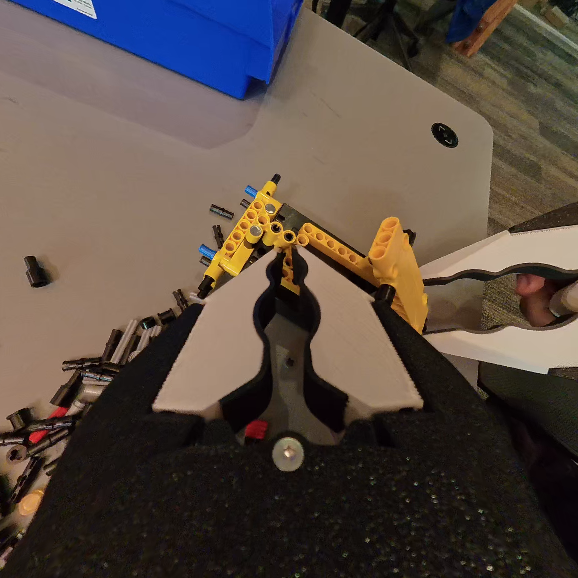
Looking at this photo, what's the depth of the grey table at 103,198?
Answer: I'd say 0.171 metres.
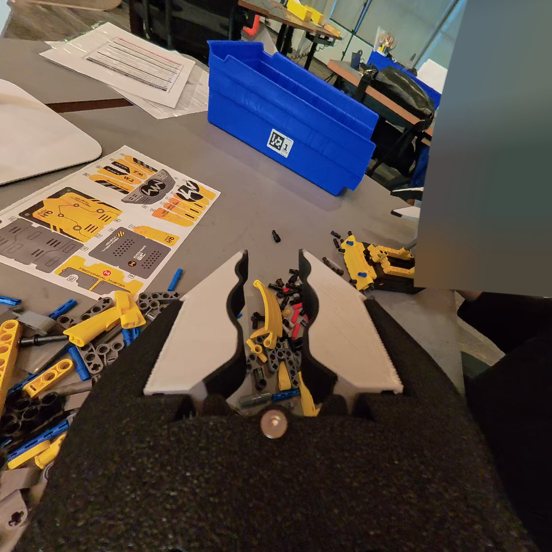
Looking at this photo, what's the depth of the surface at 210,35?
Answer: I'd say 1.565 metres.
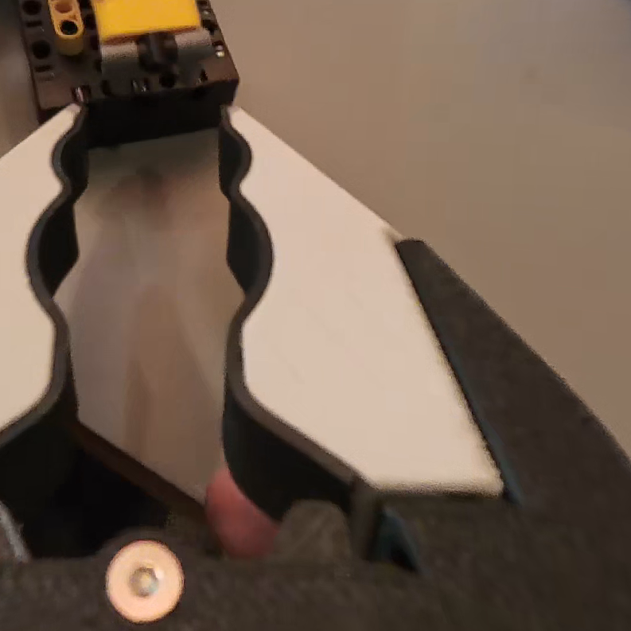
Looking at this photo, what's the depth of the surface at 212,170?
Answer: I'd say 0.184 metres.
